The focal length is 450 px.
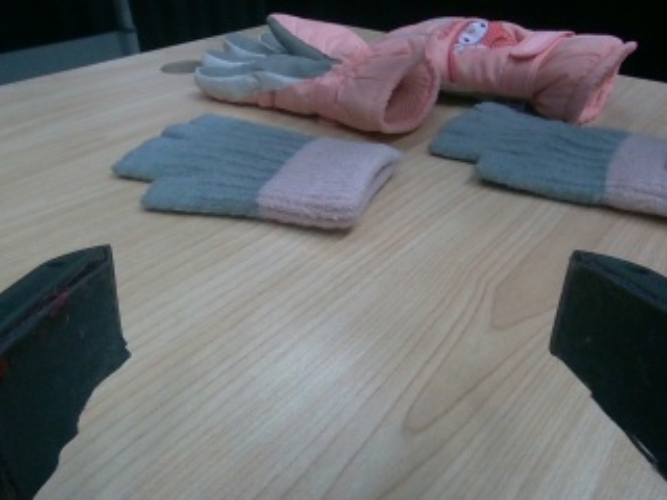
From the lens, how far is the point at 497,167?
0.858 feet

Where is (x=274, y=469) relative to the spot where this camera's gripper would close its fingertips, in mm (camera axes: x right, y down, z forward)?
(-17, 56, 15)

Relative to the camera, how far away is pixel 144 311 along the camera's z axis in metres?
0.18

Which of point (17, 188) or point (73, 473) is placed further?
point (17, 188)

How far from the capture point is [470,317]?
0.593ft

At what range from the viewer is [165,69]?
440mm

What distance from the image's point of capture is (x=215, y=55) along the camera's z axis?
0.38 meters

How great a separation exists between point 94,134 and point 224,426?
262 mm

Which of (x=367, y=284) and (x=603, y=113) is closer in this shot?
(x=367, y=284)

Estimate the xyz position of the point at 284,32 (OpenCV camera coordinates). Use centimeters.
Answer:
(-4.0, -17.7, 36.5)

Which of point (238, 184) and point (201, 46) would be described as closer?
point (238, 184)

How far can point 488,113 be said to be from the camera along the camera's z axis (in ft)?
1.05

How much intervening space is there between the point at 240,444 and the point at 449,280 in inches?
4.34

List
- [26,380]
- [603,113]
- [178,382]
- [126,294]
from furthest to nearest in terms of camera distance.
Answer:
[603,113]
[126,294]
[178,382]
[26,380]

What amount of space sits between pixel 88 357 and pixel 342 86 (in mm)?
265

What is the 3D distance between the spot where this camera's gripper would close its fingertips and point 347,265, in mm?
90

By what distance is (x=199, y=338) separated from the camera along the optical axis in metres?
0.17

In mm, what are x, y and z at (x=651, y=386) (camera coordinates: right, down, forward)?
(48, 21, 73)

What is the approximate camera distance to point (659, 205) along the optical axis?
0.24 meters

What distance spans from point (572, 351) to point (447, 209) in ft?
0.52

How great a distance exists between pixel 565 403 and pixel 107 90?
16.30 inches

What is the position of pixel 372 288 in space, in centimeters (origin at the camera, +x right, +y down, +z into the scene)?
(1.6, 1.6, 19.2)

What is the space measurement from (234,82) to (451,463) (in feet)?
1.01

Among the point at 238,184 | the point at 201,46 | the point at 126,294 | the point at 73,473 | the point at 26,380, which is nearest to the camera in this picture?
the point at 26,380

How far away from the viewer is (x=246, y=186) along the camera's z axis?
0.775ft

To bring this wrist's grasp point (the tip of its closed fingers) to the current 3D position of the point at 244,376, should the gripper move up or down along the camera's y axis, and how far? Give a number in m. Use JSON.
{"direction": "down", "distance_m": 0.036}

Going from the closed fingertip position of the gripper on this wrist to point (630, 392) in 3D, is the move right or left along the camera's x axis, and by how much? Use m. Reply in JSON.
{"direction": "right", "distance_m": 0.048}
